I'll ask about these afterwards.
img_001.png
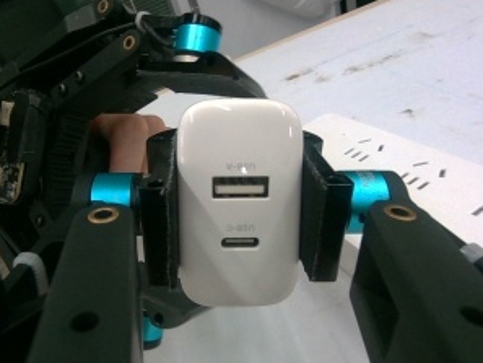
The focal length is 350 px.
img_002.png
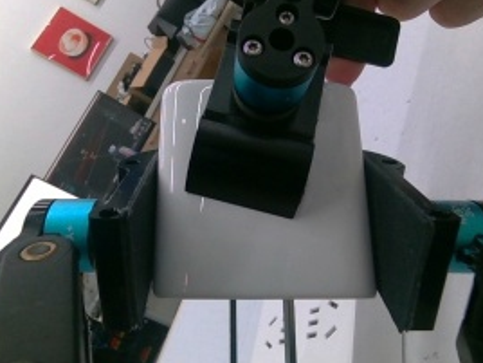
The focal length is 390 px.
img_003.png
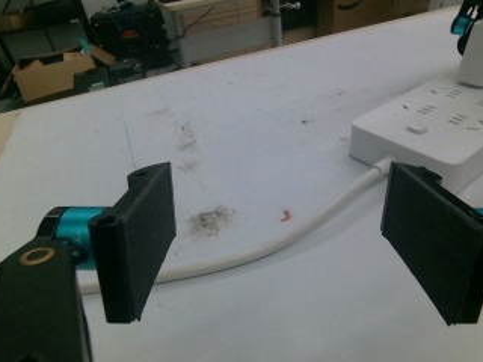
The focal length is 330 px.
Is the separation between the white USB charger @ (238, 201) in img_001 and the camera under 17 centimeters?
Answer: Yes
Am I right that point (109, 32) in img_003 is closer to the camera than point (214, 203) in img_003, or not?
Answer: No
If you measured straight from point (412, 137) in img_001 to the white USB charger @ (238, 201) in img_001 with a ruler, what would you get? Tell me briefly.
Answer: 23 centimeters
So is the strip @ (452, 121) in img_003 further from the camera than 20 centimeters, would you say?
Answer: Yes
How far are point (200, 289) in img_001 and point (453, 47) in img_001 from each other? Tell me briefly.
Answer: Approximately 40 centimeters.
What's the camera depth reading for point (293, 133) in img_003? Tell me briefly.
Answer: Point (293, 133) in img_003 sits about 32 centimeters away.
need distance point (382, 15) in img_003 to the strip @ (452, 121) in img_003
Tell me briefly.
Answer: My estimate is 263 centimeters.
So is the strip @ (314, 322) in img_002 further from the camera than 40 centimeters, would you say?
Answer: No
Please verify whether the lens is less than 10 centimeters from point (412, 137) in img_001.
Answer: No
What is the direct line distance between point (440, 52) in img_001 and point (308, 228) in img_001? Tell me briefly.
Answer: ~37 centimeters
